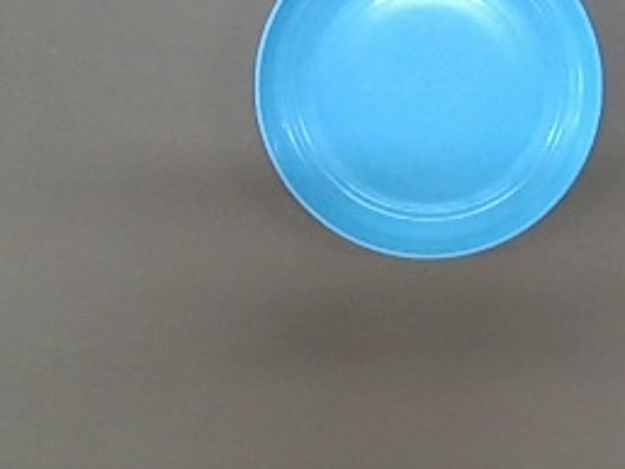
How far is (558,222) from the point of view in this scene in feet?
1.858

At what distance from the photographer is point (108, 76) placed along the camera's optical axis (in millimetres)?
573

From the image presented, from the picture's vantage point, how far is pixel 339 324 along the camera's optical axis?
1.970ft

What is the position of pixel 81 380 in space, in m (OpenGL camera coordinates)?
(-0.146, -0.093, -0.630)

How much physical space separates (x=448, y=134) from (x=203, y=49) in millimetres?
153

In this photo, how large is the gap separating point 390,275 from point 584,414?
157 millimetres

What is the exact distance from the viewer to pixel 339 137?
0.560 metres

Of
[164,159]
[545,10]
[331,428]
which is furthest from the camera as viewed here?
[331,428]

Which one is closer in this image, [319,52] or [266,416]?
[319,52]

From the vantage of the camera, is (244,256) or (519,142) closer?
(519,142)

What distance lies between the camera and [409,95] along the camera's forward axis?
0.550 m

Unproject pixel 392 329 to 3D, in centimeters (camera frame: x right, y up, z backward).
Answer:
(5.1, -6.0, -59.8)

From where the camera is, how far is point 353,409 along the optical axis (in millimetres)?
615

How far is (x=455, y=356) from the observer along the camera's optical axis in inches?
23.53

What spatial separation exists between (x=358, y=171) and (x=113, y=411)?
0.228 metres

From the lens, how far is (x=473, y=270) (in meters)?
0.581

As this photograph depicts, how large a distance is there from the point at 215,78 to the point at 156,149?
5.7 cm

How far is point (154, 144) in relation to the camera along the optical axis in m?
0.581

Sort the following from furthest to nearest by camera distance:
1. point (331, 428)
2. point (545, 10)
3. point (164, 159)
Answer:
point (331, 428)
point (164, 159)
point (545, 10)

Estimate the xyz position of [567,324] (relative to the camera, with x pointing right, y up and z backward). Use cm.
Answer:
(16.1, -5.7, -58.4)

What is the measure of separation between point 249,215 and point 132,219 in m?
0.072

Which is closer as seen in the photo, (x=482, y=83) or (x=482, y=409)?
(x=482, y=83)

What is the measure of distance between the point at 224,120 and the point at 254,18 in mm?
63
